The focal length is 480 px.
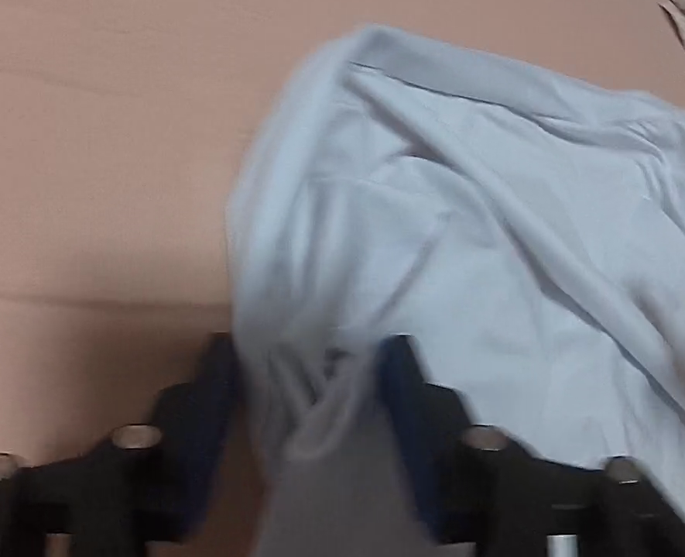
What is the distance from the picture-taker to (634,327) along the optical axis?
0.599 ft

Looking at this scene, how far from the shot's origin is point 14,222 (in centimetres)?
10.6

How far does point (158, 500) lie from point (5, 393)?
2.47 inches

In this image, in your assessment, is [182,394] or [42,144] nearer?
[182,394]

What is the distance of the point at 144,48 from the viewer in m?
0.131

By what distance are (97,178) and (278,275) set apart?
0.193 ft

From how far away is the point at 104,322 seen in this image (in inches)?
4.48

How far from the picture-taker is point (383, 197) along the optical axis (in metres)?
0.153

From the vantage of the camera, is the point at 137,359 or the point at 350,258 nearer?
the point at 137,359

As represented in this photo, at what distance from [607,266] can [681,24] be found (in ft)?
1.415

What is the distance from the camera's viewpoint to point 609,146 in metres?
0.212

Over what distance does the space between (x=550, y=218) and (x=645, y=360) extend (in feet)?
0.283

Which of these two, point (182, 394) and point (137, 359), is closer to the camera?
point (182, 394)

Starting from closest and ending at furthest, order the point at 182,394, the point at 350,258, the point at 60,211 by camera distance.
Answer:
the point at 182,394 < the point at 60,211 < the point at 350,258

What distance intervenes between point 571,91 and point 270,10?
0.145 m

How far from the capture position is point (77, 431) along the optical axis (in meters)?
0.105

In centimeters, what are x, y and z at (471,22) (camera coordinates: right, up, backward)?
(6.6, 12.4, -20.5)

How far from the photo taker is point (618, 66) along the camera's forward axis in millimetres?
273

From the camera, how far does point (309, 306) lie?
0.137 metres

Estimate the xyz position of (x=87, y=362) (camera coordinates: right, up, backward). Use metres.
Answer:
(-0.065, -0.023, -0.110)

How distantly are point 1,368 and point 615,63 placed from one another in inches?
14.70

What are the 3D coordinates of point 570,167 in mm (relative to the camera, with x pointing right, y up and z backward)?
(104, 47, -196)

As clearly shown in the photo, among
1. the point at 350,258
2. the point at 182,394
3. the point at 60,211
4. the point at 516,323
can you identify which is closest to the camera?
the point at 182,394
